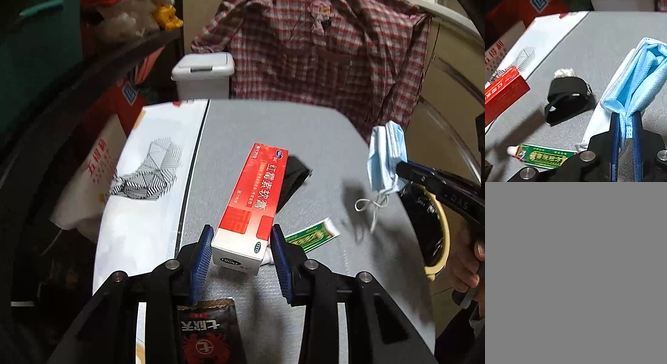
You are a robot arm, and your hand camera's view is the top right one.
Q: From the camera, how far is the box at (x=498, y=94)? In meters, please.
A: About 0.216 m from the camera.
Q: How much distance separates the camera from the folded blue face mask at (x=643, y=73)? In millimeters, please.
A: Its depth is about 115 mm.
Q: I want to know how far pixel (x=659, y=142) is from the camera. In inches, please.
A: I'd say 3.3 in.
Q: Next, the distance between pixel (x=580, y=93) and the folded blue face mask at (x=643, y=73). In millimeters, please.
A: Around 132 mm, point to point.
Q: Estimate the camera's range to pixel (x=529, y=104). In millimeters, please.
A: It's roughly 317 mm from the lens.
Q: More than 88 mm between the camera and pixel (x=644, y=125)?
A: Yes
